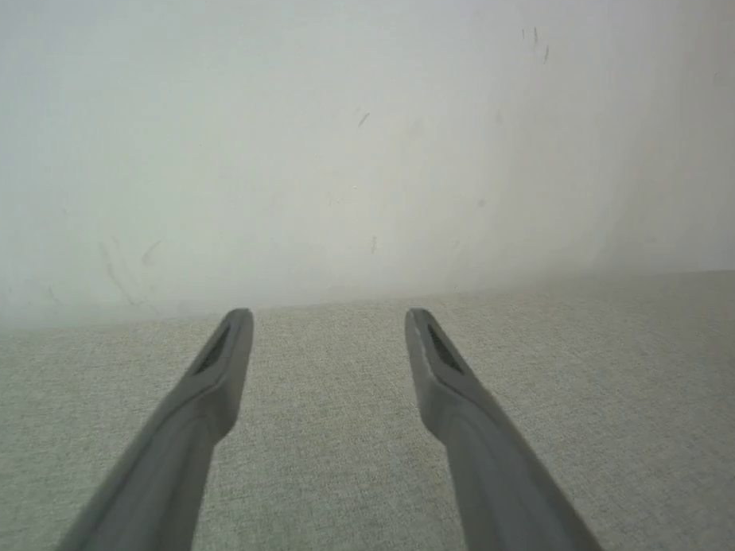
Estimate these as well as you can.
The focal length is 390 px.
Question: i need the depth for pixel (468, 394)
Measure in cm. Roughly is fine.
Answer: roughly 7 centimetres

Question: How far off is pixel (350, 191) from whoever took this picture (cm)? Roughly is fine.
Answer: roughly 39 centimetres

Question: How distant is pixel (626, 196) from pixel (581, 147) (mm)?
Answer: roughly 119 millimetres

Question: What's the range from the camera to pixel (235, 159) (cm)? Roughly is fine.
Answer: roughly 33 centimetres

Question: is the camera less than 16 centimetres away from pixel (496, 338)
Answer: no

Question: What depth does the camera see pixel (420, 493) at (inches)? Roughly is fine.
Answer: roughly 7 inches

